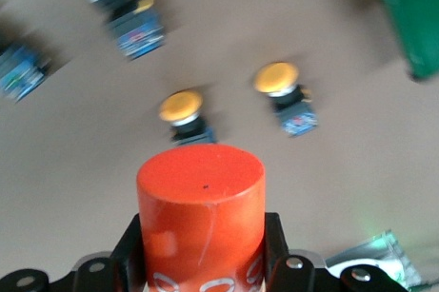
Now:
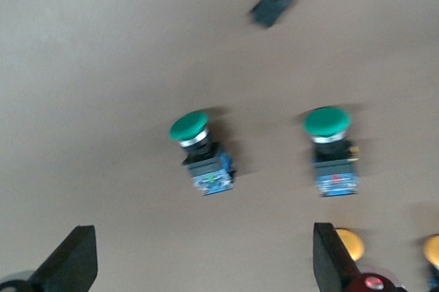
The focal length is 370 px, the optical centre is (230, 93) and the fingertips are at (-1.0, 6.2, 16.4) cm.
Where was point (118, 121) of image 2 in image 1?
out of view
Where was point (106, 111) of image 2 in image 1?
out of view
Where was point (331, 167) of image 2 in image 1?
[122, 24]
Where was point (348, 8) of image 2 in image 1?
out of view
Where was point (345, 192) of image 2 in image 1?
[151, 47]
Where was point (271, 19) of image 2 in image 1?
out of view
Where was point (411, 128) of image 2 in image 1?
out of view
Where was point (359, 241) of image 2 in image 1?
[197, 97]
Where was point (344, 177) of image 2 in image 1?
[141, 31]
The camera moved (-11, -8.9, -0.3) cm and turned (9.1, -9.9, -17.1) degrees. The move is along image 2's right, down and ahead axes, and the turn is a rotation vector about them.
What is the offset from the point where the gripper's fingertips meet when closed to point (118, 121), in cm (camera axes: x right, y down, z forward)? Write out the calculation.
Match in image 1: out of view, so can't triangulate
Depth by eye ≈ 38.4 cm
Right of the camera = (x - centre x) × depth / focal length = (118 - 230) × 38.4 / 370 = -11.6 cm
Down from the camera = (y - centre y) × depth / focal length = (121 - 93) × 38.4 / 370 = 2.9 cm
Offset = (right, down, depth) - fingertips = (-11.6, 2.9, 38.4) - (-1.0, 6.2, 16.4) = (-10.6, -3.3, 22.0) cm
Between the fingers? no
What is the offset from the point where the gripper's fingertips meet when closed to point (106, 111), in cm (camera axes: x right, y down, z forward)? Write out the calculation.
Match in image 1: out of view, so can't triangulate
Depth by eye ≈ 38.2 cm
Right of the camera = (x - centre x) × depth / focal length = (106 - 230) × 38.2 / 370 = -12.8 cm
Down from the camera = (y - centre y) × depth / focal length = (111 - 93) × 38.2 / 370 = 1.9 cm
Offset = (right, down, depth) - fingertips = (-12.8, 1.9, 38.2) - (-1.0, 6.2, 16.4) = (-11.8, -4.3, 21.8) cm
Between the fingers? no
